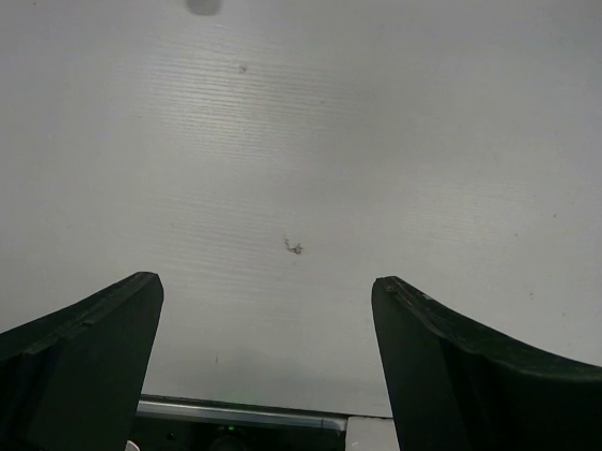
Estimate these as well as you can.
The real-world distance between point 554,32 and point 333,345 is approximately 13.3 in.
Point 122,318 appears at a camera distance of 4.4 in.
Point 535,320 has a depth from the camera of 14.9 in.
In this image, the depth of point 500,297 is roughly 14.9 in.
